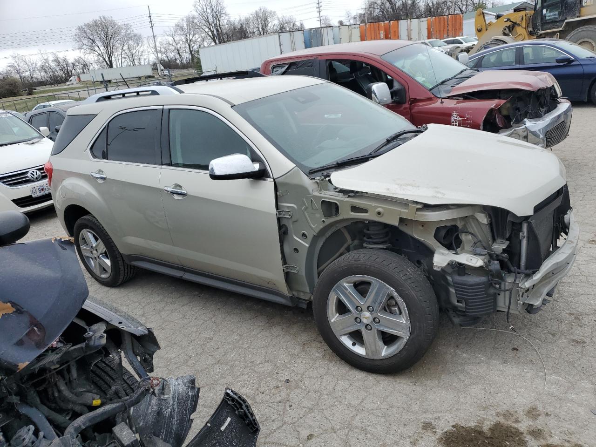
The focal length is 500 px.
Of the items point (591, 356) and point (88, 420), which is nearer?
point (88, 420)

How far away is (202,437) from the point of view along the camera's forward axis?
2.39 m

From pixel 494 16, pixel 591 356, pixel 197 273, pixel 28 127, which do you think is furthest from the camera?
pixel 494 16

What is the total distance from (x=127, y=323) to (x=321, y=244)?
1.42 meters

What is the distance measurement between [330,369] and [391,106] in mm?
4201

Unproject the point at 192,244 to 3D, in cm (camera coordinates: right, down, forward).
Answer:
(-85, 17, 404)

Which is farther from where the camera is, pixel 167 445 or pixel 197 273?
pixel 197 273

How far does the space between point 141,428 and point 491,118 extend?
5442 millimetres

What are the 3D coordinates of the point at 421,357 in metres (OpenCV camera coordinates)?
(0.80, 0.87, 3.24)

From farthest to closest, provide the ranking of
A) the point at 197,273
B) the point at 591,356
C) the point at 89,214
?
1. the point at 89,214
2. the point at 197,273
3. the point at 591,356

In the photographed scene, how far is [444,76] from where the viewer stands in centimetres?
699

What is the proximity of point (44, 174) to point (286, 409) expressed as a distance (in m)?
7.09

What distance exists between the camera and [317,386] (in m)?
3.27

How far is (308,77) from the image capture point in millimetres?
4598

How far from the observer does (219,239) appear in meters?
3.82

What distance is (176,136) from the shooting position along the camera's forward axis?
4.06 m

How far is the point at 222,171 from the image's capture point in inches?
130

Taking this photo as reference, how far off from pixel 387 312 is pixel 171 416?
1.46 metres

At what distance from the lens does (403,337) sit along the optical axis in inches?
121

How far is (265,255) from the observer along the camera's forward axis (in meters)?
3.61

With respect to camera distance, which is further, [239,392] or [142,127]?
[142,127]

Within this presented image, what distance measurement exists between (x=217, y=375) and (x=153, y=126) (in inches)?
82.7

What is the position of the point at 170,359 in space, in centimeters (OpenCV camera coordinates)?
(-98, 104, 384)
